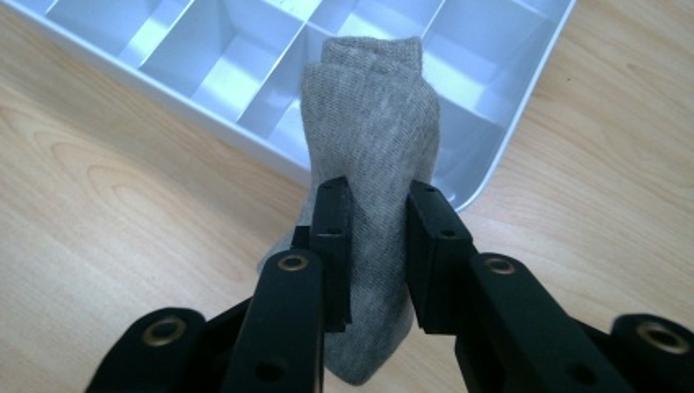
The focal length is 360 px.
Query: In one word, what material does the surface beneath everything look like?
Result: Wood
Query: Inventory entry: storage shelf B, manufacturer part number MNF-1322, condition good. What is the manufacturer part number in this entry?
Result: MNF-1322
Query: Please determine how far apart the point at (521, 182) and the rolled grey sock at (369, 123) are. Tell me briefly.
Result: 19.9 cm or so.
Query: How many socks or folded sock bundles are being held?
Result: One
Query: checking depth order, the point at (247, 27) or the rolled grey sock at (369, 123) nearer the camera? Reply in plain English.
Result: The rolled grey sock at (369, 123), by the look of it.
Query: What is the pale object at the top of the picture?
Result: A tray with compartments
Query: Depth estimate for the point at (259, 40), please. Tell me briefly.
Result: 24.6 cm, roughly.
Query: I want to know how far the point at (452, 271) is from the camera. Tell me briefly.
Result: Depth: 7.3 cm.
